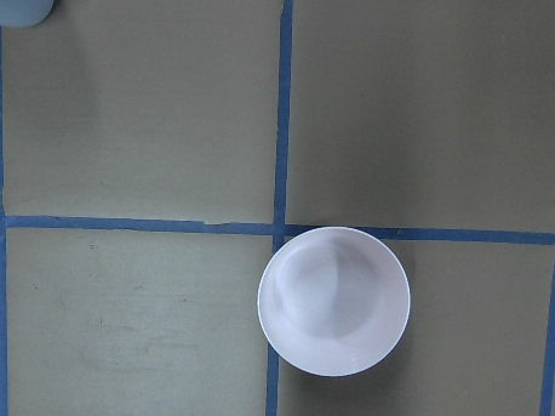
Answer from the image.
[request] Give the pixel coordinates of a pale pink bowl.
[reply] (332, 301)
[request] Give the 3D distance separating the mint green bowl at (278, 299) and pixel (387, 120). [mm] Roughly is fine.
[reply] no mint green bowl visible
